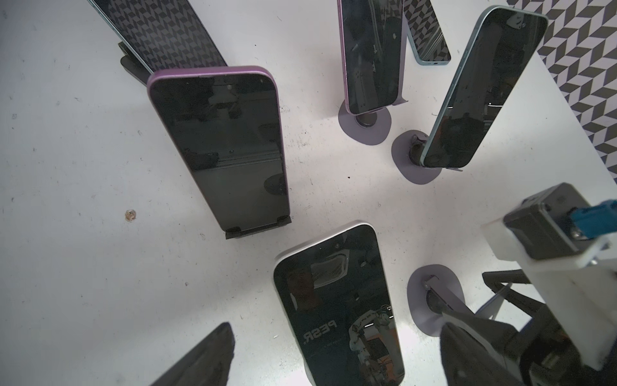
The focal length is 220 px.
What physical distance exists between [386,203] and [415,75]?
244 millimetres

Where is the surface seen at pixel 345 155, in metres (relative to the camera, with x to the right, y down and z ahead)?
(0.020, -0.077, 0.317)

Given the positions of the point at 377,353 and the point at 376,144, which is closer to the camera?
the point at 377,353

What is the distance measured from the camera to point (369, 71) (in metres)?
0.247

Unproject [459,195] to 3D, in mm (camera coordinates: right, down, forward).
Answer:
(198, -25, 342)

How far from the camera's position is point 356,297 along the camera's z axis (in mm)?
154

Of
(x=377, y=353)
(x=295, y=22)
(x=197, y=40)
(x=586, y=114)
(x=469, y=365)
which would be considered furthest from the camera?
(x=586, y=114)

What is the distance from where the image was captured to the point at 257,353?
23.1 centimetres

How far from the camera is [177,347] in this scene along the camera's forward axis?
0.716ft

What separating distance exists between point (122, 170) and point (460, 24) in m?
0.641

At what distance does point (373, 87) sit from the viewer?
0.258 meters

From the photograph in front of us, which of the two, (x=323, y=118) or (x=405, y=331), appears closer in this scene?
(x=405, y=331)

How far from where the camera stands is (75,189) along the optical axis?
23.4cm

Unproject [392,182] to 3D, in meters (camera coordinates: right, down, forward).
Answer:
(0.089, -0.041, 0.322)

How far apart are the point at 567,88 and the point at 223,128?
74.6 centimetres

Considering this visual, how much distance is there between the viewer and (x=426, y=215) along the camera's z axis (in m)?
0.320

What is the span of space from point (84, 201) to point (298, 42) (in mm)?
346

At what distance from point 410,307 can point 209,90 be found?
29.2cm

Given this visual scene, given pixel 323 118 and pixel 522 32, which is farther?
pixel 323 118

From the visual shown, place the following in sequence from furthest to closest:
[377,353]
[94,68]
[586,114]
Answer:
[586,114] → [94,68] → [377,353]

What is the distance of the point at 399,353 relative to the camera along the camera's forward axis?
0.590 feet

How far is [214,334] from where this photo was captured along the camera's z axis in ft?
0.266

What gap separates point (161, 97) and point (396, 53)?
237 mm
